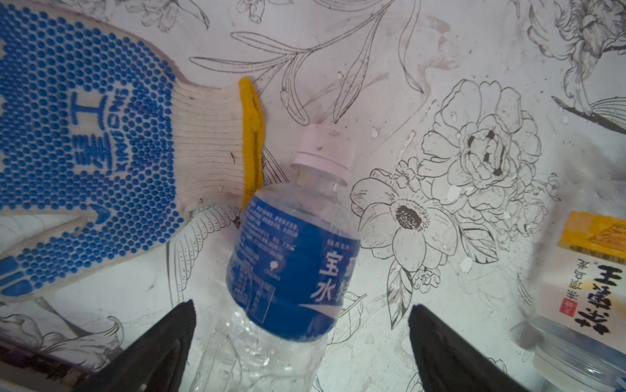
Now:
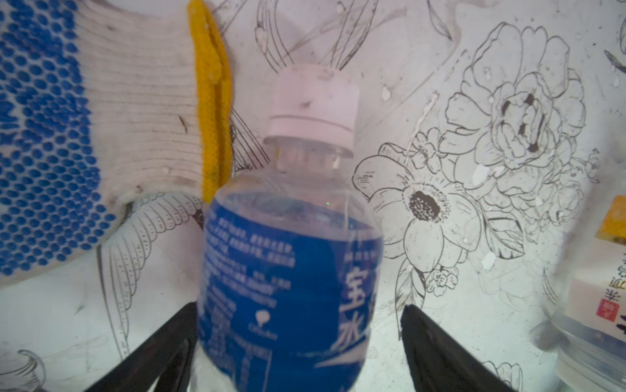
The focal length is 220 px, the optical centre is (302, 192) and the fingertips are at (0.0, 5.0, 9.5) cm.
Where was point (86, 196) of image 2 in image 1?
[165, 205]
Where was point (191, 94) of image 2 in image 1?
[239, 137]
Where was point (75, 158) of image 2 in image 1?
[162, 179]
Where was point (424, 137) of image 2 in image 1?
[405, 164]
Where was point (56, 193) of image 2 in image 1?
[146, 203]
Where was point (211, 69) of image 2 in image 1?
[253, 122]
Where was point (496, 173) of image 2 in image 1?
[467, 192]
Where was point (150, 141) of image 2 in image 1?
[210, 168]
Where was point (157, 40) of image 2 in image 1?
[218, 104]
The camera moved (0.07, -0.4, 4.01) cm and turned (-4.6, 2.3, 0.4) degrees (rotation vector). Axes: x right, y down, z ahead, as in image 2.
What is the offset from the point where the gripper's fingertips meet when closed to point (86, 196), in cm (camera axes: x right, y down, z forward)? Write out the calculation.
Match in image 1: (165, 205)
Lens distortion: small
Without the rotation = (165, 205) rotated by (4.6, -2.3, -0.4) degrees = (153, 188)
Disparity in x = 153 - 86 = 67 px
Pixels from centre = 153 - 302 = -149 px
Depth = (focal length × move right - pixels from centre × move ahead) / disparity = (220 × 0.07 - (-149) × 4.01) / 67 = (15.4 - (-597.49)) / 67 = 612.89 / 67 = 9.1 cm
Right of the camera = (x - centre x) × depth / focal length = (86 - 302) × 9.1 / 220 = -8.9 cm
Down from the camera = (y - centre y) × depth / focal length = (196 - 192) × 9.1 / 220 = 0.2 cm
Offset = (right, down, depth) - fingertips = (-8.9, 0.2, 9.1) - (0.0, 5.0, 9.5) = (-8.9, -4.8, -0.4) cm
If I closed now, would that point be between the fingertips? no
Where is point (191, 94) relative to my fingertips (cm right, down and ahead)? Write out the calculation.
Match in image 1: (239, 137)
Lens distortion: small
Without the rotation = (239, 137) rotated by (4.6, -2.3, -0.4) degrees = (227, 117)
Disparity in x = 227 - 191 = 36 px
Pixels from centre = 227 - 302 = -75 px
Depth = (focal length × move right - pixels from centre × move ahead) / disparity = (220 × 0.07 - (-75) × 4.01) / 36 = (15.4 - (-300.75)) / 36 = 316.15 / 36 = 8.8 cm
Right of the camera ≈ -4.4 cm
Down from the camera ≈ -3.7 cm
Offset = (right, down, depth) - fingertips = (-4.4, -3.7, 8.8) - (0.0, 5.0, 9.5) = (-4.4, -8.7, -0.7) cm
If I closed now, would that point be between the fingertips? no
